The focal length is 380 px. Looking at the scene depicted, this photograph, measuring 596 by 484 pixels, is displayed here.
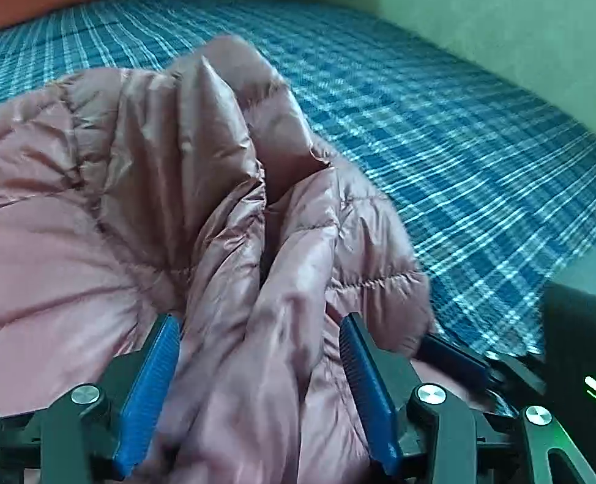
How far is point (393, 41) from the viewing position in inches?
27.74

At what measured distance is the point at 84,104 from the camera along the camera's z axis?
0.719ft

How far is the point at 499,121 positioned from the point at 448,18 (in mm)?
374

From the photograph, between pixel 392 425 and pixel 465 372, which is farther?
pixel 465 372

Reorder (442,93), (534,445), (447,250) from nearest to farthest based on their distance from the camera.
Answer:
1. (534,445)
2. (447,250)
3. (442,93)

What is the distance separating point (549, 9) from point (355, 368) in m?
0.778

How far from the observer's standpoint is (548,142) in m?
0.480

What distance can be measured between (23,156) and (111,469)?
219mm

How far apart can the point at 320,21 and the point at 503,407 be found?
2.707 feet

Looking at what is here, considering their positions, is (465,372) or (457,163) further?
(457,163)

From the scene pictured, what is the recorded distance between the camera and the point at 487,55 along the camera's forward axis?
2.184ft

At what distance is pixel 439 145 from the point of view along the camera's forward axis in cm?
42.1

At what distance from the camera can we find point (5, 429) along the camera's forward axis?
2.24 inches

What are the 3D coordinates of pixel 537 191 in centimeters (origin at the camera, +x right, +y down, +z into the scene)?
(28.6, -5.7, 38.6)

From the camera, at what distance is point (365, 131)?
417mm

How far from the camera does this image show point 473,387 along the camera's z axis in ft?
0.572

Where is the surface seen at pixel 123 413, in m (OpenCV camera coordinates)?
(-0.036, 0.036, 0.068)

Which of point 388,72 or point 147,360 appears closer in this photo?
point 147,360

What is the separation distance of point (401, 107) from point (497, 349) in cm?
34.2

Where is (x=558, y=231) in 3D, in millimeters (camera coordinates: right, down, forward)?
(281, -10, 341)

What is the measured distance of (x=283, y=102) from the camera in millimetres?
213

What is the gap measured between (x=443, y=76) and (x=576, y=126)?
0.924ft

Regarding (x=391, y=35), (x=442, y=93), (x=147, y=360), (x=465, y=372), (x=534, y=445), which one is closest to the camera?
(x=534, y=445)
